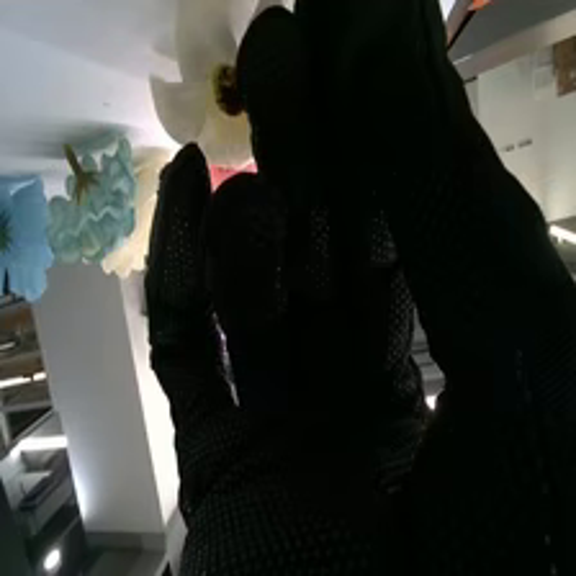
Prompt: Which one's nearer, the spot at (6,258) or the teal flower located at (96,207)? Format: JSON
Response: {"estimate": "teal flower located at (96,207)"}

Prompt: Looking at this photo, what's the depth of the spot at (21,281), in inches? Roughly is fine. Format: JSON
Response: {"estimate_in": 7}

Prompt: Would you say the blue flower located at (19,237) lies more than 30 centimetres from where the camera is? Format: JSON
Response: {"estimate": false}

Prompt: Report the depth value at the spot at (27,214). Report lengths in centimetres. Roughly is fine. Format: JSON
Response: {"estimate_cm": 16}

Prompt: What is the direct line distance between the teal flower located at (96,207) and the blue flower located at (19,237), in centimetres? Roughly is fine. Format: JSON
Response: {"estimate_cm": 6}

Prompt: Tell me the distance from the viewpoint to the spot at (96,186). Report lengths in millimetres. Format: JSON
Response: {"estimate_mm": 143}

